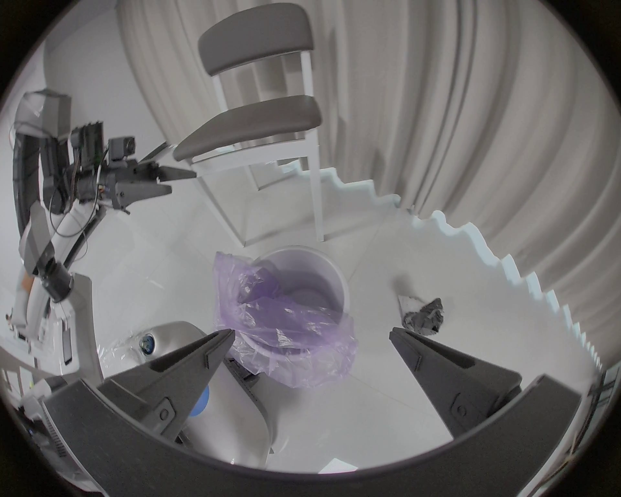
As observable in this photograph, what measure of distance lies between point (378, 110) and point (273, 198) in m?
0.615

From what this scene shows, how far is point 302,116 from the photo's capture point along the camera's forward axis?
282 mm

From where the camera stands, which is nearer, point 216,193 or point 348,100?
point 348,100

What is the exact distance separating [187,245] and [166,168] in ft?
2.117

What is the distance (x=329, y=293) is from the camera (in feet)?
1.466

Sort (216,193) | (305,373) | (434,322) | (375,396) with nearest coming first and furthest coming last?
(305,373) < (434,322) < (375,396) < (216,193)

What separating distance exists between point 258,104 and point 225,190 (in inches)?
23.71

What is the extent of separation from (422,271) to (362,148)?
22.20 inches

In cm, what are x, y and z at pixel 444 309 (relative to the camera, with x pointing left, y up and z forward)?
(-46.2, -20.8, 45.9)

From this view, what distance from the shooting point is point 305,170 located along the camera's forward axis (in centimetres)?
87.9

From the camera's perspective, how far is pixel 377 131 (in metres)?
0.562

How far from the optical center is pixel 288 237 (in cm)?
68.2

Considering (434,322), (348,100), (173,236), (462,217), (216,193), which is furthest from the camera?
(216,193)

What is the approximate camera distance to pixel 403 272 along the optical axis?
21.64 inches

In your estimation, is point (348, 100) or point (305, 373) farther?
point (348, 100)

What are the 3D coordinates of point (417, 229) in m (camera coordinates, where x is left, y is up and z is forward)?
(-0.459, 0.082, 0.642)

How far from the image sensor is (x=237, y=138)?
11.72 inches

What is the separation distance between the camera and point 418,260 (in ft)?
1.857

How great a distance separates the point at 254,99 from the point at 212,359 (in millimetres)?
1123

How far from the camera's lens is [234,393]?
0.744 ft

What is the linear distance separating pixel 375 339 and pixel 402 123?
711mm

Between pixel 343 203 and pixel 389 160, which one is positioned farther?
pixel 343 203

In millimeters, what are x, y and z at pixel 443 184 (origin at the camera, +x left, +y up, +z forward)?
(-476, 229, 475)
